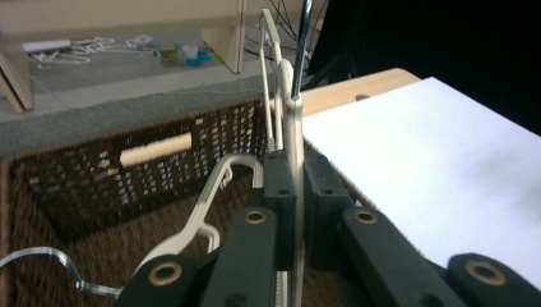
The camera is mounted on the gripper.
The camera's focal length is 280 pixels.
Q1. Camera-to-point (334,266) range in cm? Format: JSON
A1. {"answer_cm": 8.3}

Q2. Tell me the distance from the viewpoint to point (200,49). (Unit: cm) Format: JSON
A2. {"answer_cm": 200.8}

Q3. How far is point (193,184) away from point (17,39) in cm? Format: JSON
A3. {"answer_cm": 141.2}

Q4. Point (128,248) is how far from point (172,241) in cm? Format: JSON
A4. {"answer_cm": 9.0}

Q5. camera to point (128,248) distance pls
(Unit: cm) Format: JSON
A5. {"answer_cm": 30.4}

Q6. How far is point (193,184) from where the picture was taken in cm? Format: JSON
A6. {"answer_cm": 37.5}

